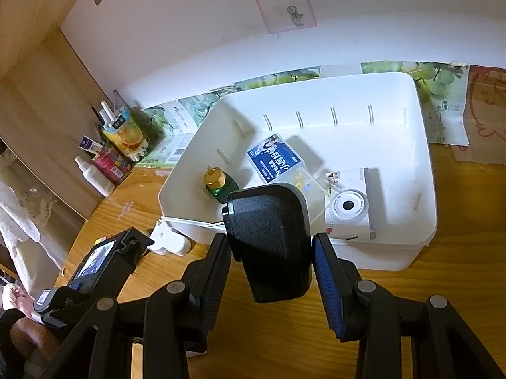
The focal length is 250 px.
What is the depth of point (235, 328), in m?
0.240
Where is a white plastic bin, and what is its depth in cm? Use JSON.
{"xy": [349, 121], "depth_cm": 36.9}
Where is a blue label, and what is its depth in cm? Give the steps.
Location: (271, 155)
Opposite edges: (257, 168), (288, 147)
Span in pixels = sqrt((288 - 257)^2 + (168 - 147)^2) = 37 px
Real span ≈ 5.3 cm
Distance from the camera = focal length * real span / span in pixels = 250 * 5.3 / 37 = 35.8 cm
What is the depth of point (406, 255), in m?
0.174
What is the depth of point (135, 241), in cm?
20.2
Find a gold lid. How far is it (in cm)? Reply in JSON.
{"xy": [215, 177], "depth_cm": 34.9}
